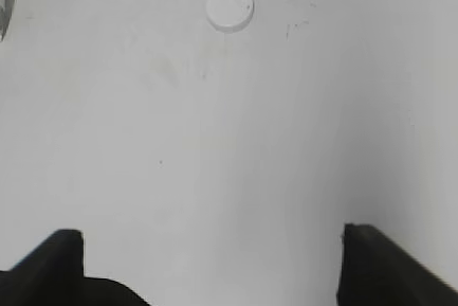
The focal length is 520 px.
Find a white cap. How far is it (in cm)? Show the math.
Pixel: (231, 1)
Opposite edges: (206, 7), (253, 7)
Apparent size = 253 - 206 = 47 px
Real size: about 3.8 cm
Depth = focal length * real size / apparent size = 520 * 3.8 / 47 = 42.0 cm
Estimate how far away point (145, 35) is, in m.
0.437
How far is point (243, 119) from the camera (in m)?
0.413
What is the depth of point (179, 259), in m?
0.396
